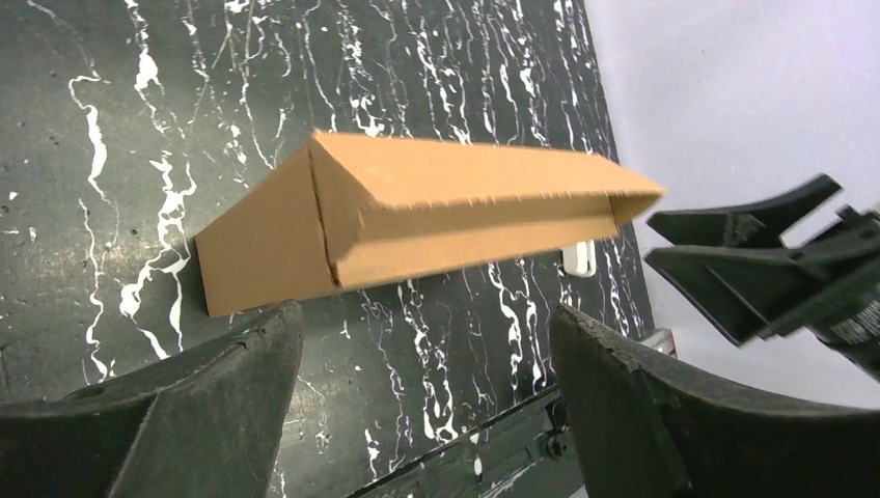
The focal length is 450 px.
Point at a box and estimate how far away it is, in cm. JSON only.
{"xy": [353, 212], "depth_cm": 16.9}
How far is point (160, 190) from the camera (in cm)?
30.9
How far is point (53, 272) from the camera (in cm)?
26.4
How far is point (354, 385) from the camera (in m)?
0.383
